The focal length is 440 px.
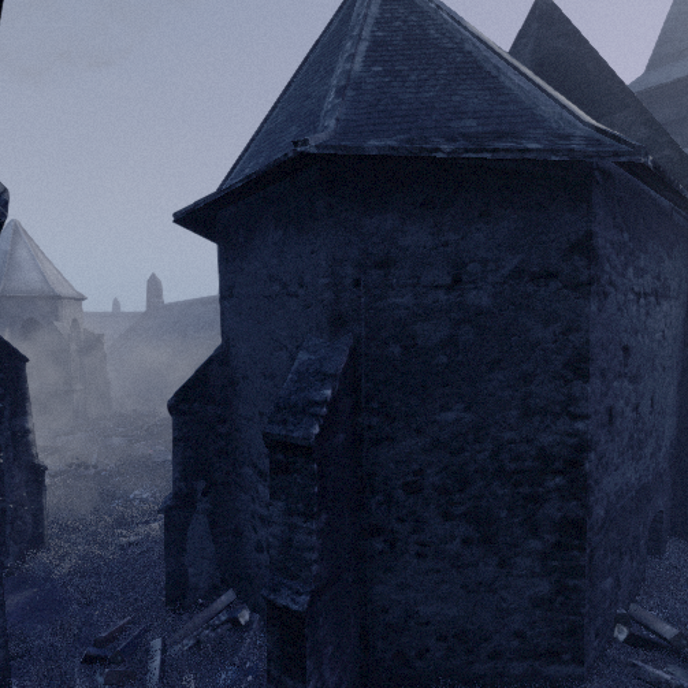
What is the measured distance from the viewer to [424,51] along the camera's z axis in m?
6.61

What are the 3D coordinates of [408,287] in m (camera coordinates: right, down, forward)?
(0.79, -0.70, 5.69)

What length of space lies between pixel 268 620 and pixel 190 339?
3538 cm

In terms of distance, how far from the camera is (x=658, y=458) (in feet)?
28.9

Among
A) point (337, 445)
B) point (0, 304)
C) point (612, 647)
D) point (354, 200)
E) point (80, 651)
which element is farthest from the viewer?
point (0, 304)

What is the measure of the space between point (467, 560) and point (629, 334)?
4.22m

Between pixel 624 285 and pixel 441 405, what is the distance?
3438 mm

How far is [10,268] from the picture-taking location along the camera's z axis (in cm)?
2294

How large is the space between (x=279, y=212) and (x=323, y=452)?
3481 millimetres

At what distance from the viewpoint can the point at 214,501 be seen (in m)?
7.51

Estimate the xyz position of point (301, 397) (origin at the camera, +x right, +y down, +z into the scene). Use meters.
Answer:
(-0.53, 0.65, 5.18)

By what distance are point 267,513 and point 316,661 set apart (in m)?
2.44

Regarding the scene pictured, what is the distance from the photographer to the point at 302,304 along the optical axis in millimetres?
6039

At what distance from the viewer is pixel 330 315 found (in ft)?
18.5

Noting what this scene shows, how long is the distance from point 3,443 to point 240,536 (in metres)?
5.84

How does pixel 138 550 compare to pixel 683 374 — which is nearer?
pixel 138 550

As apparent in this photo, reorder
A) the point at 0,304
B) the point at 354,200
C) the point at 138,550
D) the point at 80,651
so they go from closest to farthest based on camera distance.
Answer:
the point at 354,200
the point at 80,651
the point at 138,550
the point at 0,304

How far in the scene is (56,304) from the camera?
2382cm

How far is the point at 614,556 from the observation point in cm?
682

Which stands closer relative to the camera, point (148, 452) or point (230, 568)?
point (230, 568)

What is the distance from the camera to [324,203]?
564cm

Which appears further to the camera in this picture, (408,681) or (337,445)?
(408,681)

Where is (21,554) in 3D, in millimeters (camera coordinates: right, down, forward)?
(-7262, 4736, 9046)
